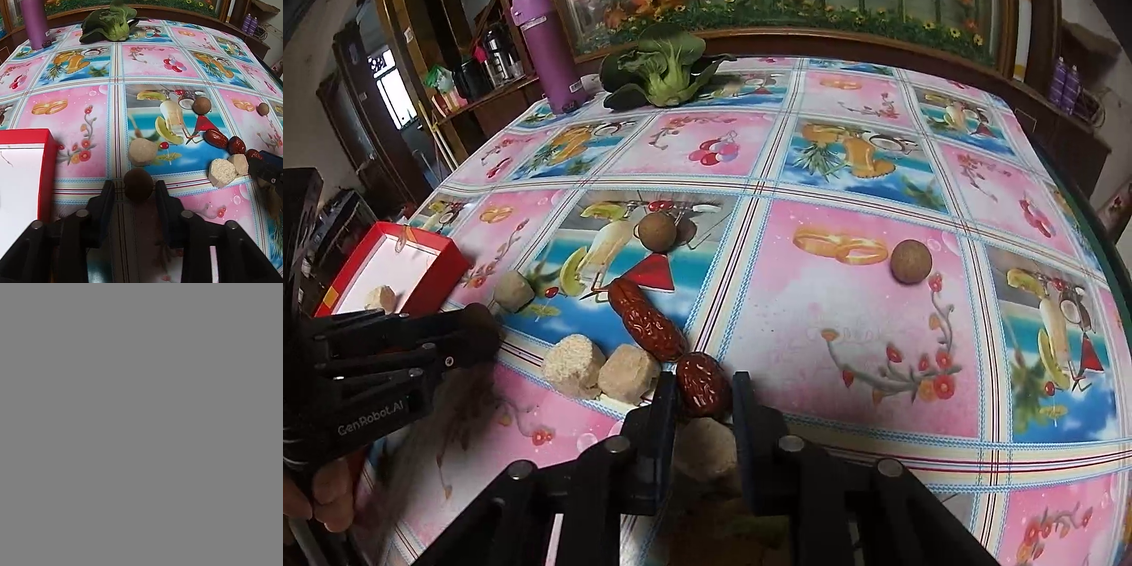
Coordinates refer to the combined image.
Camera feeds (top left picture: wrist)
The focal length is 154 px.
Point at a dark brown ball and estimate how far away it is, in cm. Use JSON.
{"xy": [138, 186], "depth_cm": 10.7}
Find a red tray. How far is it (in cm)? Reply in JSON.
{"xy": [46, 169], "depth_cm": 10.6}
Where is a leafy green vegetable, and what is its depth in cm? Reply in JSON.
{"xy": [110, 27], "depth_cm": 23.6}
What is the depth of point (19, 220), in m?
0.094
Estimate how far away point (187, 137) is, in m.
0.152
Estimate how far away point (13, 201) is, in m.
0.102
